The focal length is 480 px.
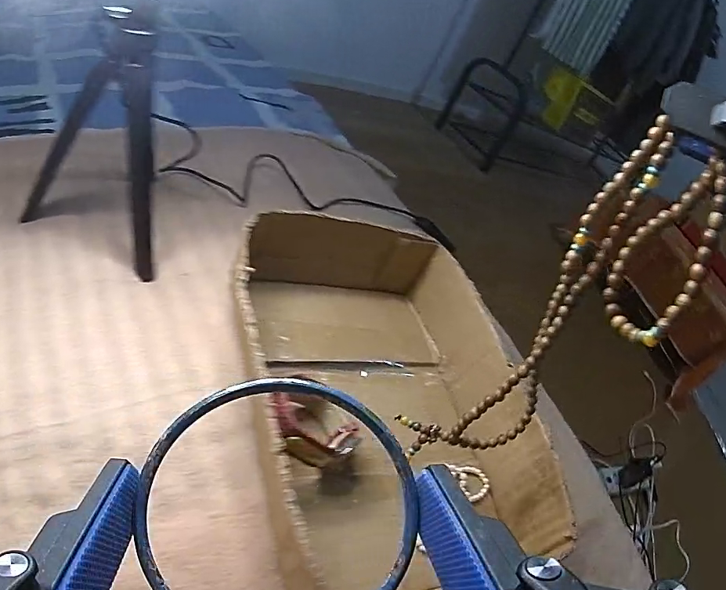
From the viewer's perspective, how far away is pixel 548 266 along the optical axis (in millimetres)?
1450

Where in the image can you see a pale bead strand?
(472, 478)

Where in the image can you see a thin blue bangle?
(155, 556)

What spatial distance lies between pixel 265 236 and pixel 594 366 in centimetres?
109.3

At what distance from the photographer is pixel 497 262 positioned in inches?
51.57

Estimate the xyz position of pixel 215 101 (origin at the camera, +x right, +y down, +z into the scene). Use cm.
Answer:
(-19.0, -27.0, 60.5)

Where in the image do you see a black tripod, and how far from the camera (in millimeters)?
(131,110), 279 millimeters

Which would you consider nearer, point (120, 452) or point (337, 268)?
point (120, 452)

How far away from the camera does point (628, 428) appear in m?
1.05

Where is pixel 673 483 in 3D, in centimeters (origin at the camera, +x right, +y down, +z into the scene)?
(83.2, 44.2, 99.3)

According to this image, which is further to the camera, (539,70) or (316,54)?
(539,70)

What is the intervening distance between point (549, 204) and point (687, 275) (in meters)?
0.72

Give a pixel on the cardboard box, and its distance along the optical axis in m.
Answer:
[531, 478], 0.285 m

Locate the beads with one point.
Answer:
[554,313]

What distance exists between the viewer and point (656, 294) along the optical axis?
1.37 m

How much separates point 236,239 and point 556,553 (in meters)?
0.33

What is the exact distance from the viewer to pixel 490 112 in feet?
7.53

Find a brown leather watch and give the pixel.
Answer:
[319, 435]

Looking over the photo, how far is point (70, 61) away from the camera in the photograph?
1.882ft

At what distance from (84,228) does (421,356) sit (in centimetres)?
28.4

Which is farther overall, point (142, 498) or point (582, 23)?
point (582, 23)

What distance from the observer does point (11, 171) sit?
0.34 metres

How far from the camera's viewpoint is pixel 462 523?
0.293 feet
